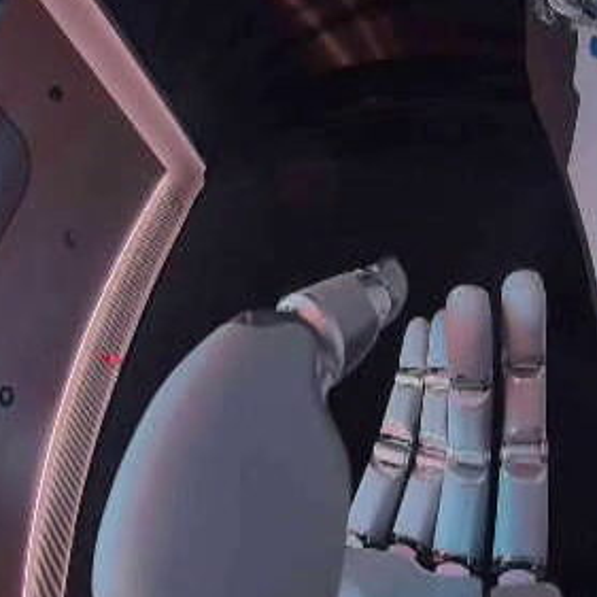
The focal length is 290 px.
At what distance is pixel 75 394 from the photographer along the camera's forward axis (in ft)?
4.017

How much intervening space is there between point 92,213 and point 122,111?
0.515 m

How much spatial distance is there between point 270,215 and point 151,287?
894 millimetres

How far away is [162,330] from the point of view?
1365 millimetres

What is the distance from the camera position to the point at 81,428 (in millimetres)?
1222

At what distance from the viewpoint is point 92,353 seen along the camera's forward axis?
1338mm

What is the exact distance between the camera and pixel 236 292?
1146mm

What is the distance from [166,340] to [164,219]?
2.407 ft

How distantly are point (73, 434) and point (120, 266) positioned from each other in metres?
0.789

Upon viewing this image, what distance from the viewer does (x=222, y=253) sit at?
1.332 m

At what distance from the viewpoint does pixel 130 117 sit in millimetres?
1504

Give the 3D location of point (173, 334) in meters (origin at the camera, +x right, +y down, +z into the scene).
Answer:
(-0.597, 0.118, 1.289)

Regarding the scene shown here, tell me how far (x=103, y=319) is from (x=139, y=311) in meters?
0.224

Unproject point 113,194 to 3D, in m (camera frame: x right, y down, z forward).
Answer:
(-1.068, -0.526, 1.478)

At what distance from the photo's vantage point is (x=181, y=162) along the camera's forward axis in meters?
1.817

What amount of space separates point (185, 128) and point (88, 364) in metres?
1.346

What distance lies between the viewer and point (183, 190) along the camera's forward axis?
1832 millimetres

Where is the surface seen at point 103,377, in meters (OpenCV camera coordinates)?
(-1.100, 0.295, 1.368)
